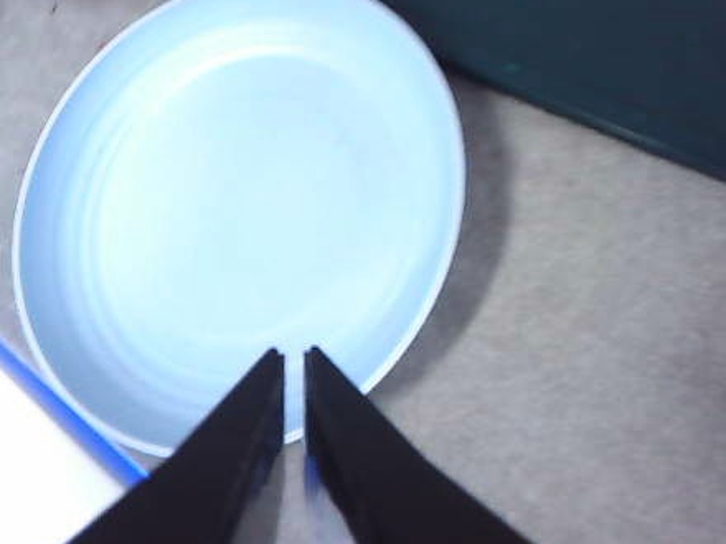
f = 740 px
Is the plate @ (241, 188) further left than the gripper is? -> yes
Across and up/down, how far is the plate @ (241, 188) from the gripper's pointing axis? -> 0.022 m left and 0.043 m down.
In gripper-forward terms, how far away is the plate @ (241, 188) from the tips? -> 0.195 m.
